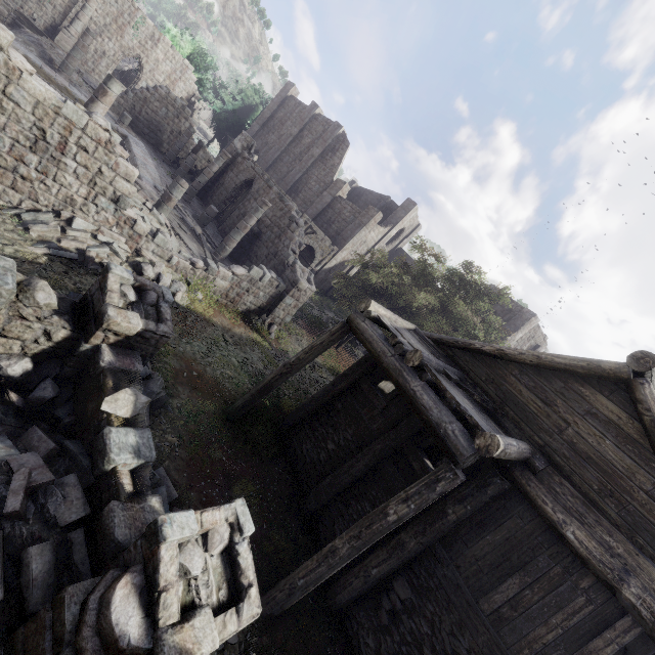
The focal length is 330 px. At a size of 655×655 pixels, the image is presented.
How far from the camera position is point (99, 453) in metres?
4.98

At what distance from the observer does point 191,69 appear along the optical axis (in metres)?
31.7

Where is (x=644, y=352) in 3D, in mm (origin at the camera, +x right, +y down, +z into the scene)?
(6154, 487, 6363)

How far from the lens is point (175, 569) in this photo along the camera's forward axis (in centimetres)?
360

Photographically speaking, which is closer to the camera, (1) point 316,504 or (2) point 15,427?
(2) point 15,427

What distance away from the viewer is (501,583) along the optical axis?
627cm

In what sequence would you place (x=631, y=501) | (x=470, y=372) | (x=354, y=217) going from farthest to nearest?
(x=354, y=217) → (x=470, y=372) → (x=631, y=501)

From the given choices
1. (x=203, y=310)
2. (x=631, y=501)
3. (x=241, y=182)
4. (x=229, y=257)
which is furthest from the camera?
(x=241, y=182)

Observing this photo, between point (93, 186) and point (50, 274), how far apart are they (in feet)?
10.4

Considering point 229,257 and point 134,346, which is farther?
point 229,257

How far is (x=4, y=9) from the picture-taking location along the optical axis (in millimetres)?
18703

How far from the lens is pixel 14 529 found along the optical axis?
13.5 feet

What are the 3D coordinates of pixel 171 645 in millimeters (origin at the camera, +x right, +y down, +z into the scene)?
(-1539, 3133, 3229)

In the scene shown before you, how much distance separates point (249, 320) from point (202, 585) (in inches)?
498

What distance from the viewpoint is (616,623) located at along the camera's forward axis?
17.4ft

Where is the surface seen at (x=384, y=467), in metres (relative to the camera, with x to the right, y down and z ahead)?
(1.48, 3.65, 8.55)

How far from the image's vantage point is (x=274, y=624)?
248 inches

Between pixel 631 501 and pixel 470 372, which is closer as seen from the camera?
pixel 631 501

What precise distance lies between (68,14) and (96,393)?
1439 inches

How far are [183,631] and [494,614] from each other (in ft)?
19.3

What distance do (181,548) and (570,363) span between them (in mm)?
7993

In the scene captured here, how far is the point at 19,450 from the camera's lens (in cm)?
497

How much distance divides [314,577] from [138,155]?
71.3 ft
